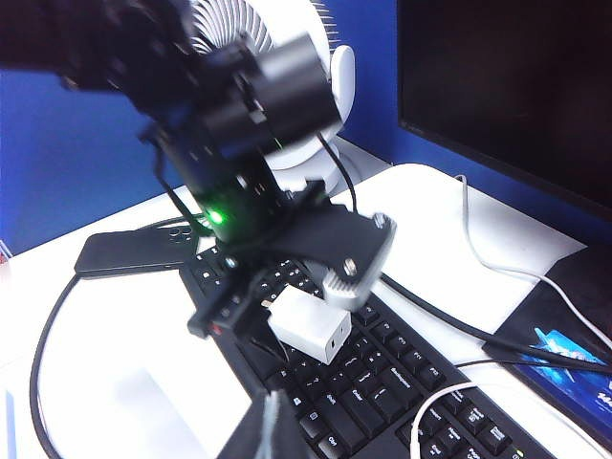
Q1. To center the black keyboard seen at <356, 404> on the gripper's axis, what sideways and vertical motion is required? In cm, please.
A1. Right: 4.2 cm / down: 22.7 cm.

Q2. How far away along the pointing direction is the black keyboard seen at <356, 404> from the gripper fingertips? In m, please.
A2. 0.167 m.

